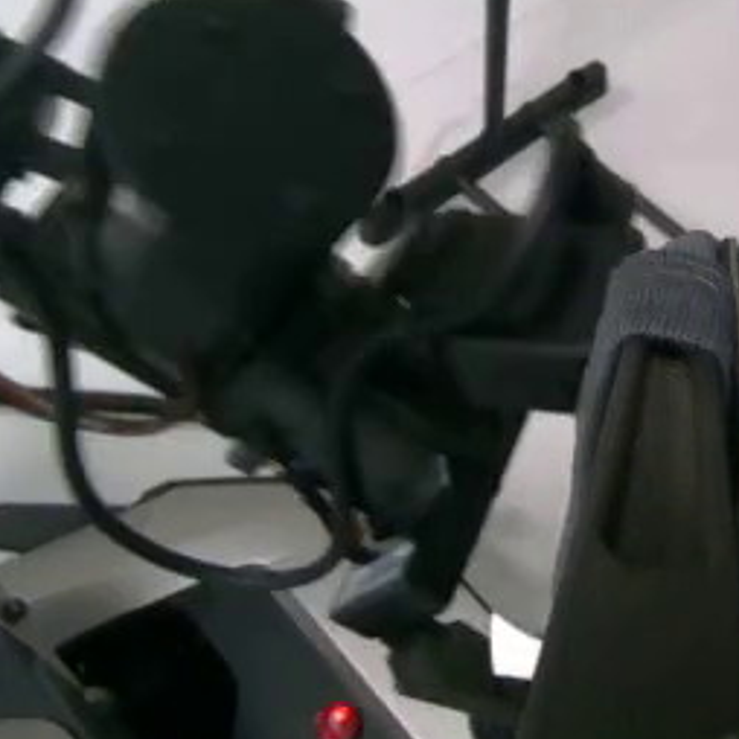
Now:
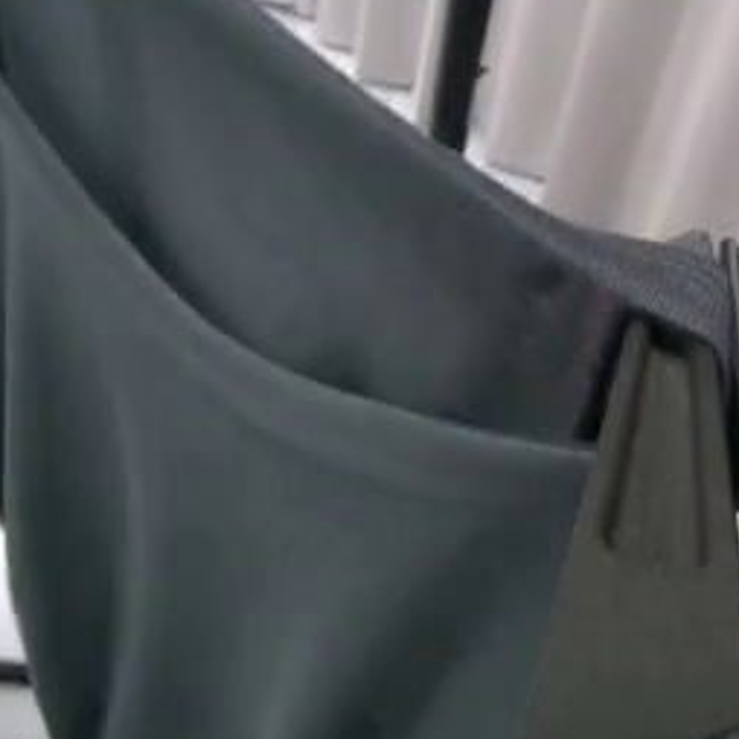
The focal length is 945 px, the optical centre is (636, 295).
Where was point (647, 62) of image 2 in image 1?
out of view
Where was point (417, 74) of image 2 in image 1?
out of view
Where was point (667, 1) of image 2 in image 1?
out of view
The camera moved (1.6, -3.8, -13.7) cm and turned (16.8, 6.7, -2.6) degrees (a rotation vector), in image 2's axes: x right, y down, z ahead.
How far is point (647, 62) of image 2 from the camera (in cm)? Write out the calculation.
Same point in image 1: out of view, so can't triangulate
Depth by eye ≈ 160.8 cm
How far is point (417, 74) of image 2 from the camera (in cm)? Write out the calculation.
Same point in image 1: out of view, so can't triangulate
Depth by eye ≈ 191.2 cm
